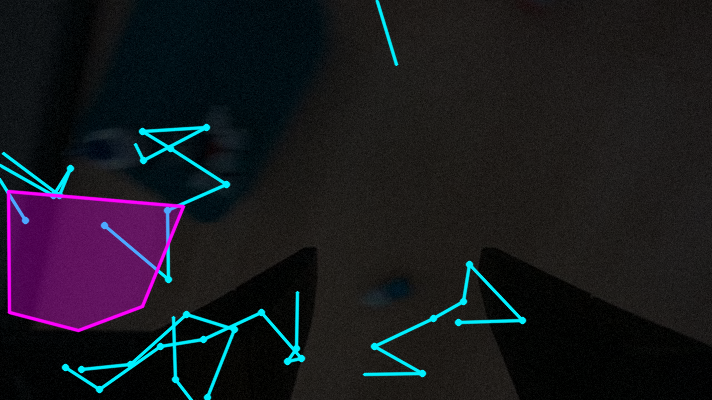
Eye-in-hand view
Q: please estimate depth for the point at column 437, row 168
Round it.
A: 12 inches
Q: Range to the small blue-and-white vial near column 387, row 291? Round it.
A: 12 inches
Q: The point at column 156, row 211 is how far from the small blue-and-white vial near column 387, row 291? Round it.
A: 9 inches
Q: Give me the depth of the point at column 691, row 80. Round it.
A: 11 inches
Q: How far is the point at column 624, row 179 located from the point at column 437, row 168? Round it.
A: 6 inches
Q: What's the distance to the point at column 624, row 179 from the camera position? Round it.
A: 12 inches
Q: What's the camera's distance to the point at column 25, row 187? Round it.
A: 13 inches
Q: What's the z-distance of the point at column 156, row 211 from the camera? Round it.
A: 13 inches
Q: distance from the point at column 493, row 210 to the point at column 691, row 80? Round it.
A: 7 inches
